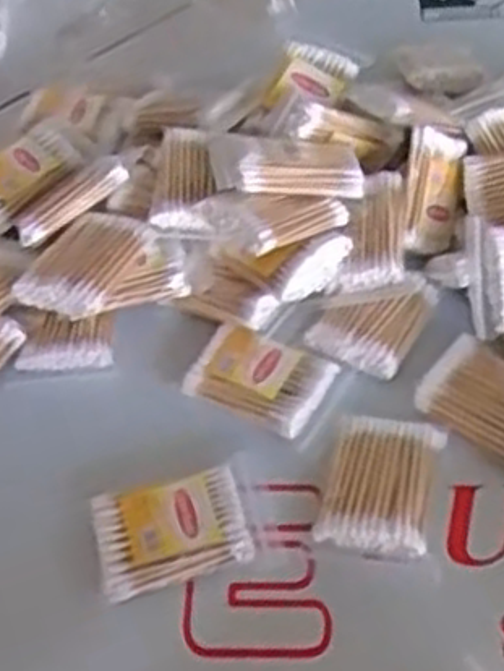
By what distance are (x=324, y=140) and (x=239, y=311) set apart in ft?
0.412

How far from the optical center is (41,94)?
2.472 ft

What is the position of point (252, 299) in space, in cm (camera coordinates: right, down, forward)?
(0.0, -2.1, 62.2)

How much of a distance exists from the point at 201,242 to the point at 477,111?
19.0 cm

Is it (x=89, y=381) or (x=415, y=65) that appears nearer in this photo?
(x=89, y=381)

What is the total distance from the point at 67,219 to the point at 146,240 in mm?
53

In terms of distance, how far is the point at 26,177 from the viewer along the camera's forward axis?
69.0 centimetres

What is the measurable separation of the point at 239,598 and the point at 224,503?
46mm

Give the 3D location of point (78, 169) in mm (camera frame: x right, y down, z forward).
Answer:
(-109, -105, 672)

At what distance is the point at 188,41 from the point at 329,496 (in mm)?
442

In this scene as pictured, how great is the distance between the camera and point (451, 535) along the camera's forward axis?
1.789 ft

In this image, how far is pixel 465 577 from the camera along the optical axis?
530mm

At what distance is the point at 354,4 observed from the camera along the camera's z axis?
86.0 centimetres

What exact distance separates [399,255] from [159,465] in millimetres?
186

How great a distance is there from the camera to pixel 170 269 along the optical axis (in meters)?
0.633

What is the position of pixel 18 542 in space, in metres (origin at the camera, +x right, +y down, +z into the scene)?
(-0.122, 0.107, 0.576)

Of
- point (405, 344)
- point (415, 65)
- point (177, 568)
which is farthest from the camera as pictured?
point (415, 65)

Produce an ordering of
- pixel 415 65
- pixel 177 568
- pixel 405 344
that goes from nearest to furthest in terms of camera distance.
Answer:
pixel 177 568
pixel 405 344
pixel 415 65

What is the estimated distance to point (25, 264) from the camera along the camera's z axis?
0.628 m

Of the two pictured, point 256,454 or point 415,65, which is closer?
point 256,454

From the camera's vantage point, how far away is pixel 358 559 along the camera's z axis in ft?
1.767

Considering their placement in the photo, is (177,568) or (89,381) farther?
(89,381)

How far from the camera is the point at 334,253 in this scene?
616 millimetres
